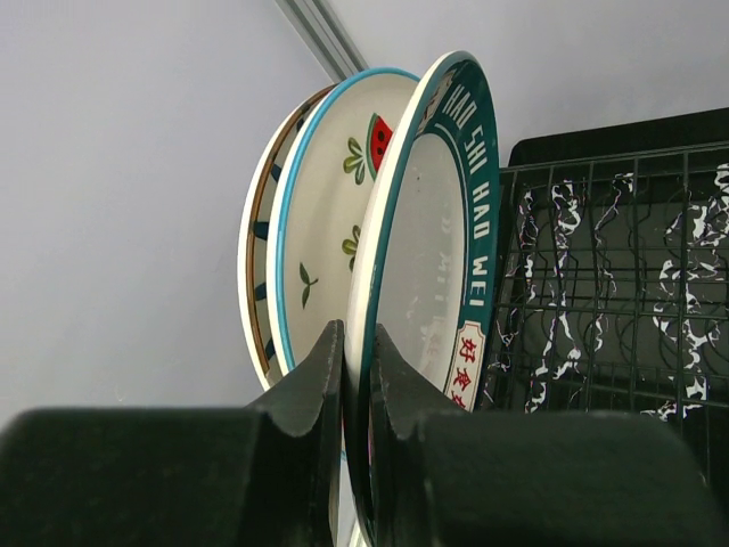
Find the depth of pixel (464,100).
I'd say 19.2 cm.
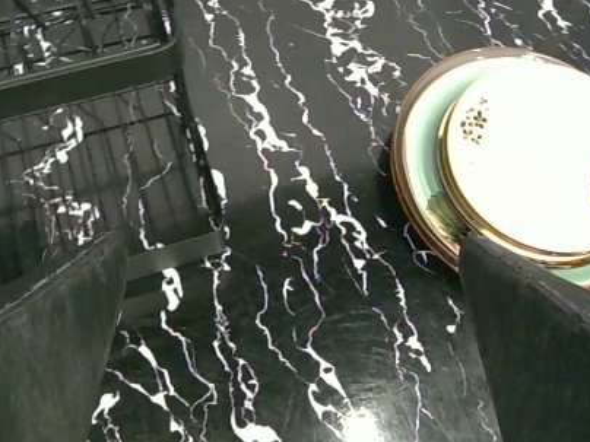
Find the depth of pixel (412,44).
I'd say 51.8 cm.
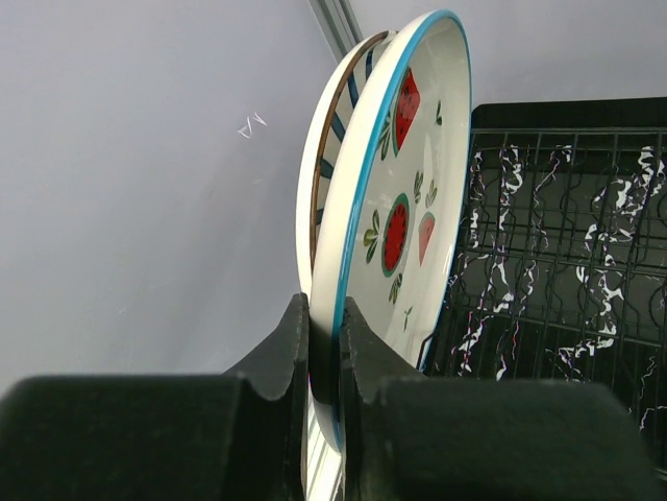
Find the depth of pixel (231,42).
I'd say 35.2 cm.
